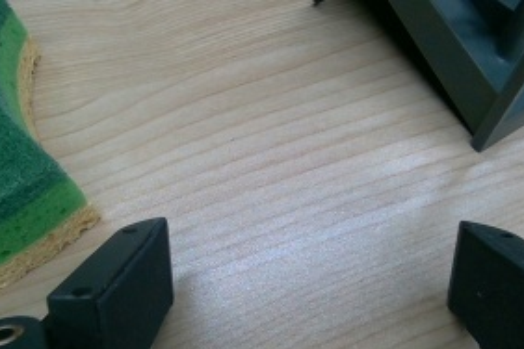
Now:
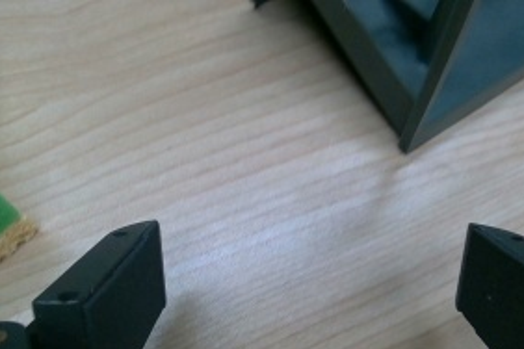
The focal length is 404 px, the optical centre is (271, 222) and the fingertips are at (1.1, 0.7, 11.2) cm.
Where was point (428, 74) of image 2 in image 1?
[516, 65]
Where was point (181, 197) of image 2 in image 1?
[247, 189]
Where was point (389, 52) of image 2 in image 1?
[467, 44]
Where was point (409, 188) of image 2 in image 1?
[485, 186]
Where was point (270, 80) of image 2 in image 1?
[333, 75]
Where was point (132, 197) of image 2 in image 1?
[197, 187]
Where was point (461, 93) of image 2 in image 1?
out of view
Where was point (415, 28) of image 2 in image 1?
[493, 21]
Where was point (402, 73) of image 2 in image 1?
[482, 65]
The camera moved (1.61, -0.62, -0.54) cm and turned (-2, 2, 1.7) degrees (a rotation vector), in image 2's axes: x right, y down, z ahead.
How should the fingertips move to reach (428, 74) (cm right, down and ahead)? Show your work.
Same point in image 1: (516, 65)
Lens distortion: small
Without the rotation = (516, 65) rotated by (2, -2, -1.7) degrees = (496, 45)
Shift in x = 496 - 428 = 68 px
Pixels from centre = 496 - 271 = 225 px
Depth = (focal length · move right - pixels from centre · move ahead) / shift = (404 · 1.61 - 225 · (-0.54)) / 68 = (650.44 - (-121.5)) / 68 = 771.94 / 68 = 11.4 cm
Right of the camera = (x - centre x) · depth / focal length = (428 - 271) · 11.4 / 404 = 4.4 cm
Down from the camera = (y - centre y) · depth / focal length = (74 - 222) · 11.4 / 404 = -4.2 cm
From the fingertips = (right, down, depth) - fingertips = (4.4, -4.2, 11.4) - (1.1, 0.7, 11.2) = (3.3, -4.9, 0.2) cm
Between the fingers? no
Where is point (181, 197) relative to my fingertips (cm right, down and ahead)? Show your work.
Same point in image 1: (247, 189)
Lens distortion: small
Without the rotation = (247, 189) rotated by (2, -2, -1.7) degrees = (232, 176)
Shift in x = 232 - 181 = 51 px
Pixels from centre = 232 - 271 = -39 px
Depth = (focal length · move right - pixels from centre · move ahead) / shift = (404 · 1.61 - (-39) · (-0.54)) / 51 = (650.44 - 21.06) / 51 = 629.38 / 51 = 12.3 cm
Right of the camera = (x - centre x) · depth / focal length = (181 - 271) · 12.3 / 404 = -2.7 cm
Down from the camera = (y - centre y) · depth / focal length = (197 - 222) · 12.3 / 404 = -0.8 cm
From the fingertips = (right, down, depth) - fingertips = (-2.7, -0.8, 12.3) - (1.1, 0.7, 11.2) = (-3.8, -1.5, 1.1) cm
Between the fingers? maybe
